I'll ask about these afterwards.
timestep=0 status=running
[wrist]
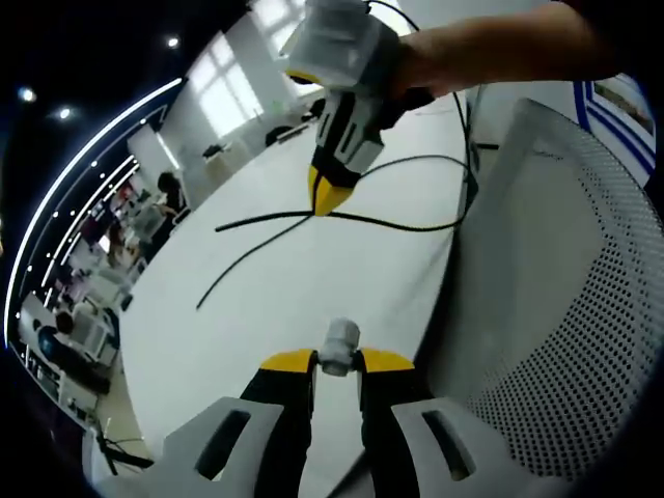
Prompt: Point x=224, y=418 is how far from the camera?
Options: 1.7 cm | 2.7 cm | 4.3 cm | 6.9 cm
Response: 4.3 cm

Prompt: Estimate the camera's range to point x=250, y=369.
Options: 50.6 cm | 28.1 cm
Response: 28.1 cm

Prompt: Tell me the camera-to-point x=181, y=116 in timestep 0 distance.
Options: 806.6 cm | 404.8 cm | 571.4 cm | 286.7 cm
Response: 286.7 cm

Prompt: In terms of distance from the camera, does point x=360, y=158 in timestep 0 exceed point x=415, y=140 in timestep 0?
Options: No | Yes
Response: No

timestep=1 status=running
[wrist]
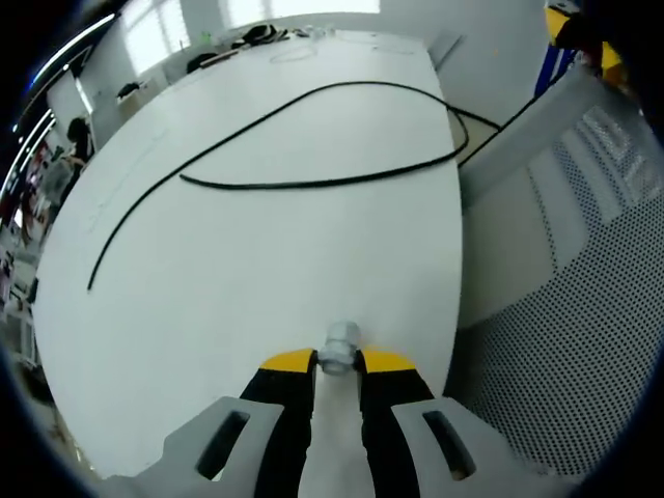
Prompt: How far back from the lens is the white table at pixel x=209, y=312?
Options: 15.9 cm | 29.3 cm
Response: 15.9 cm

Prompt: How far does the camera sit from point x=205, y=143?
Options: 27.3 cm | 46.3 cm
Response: 27.3 cm

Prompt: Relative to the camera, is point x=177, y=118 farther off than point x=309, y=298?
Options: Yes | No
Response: Yes

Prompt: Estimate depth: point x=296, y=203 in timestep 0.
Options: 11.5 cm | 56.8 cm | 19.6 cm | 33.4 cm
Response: 56.8 cm

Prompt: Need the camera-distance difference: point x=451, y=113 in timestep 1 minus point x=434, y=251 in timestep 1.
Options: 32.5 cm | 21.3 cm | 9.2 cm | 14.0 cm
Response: 14.0 cm

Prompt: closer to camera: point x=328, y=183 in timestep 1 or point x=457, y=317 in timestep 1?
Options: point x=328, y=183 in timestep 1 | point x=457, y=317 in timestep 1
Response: point x=457, y=317 in timestep 1

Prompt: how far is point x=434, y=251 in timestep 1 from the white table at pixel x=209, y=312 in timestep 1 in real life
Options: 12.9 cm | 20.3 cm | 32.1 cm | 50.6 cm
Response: 20.3 cm

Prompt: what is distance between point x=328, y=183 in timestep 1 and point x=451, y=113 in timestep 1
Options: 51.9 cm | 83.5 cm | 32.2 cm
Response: 32.2 cm

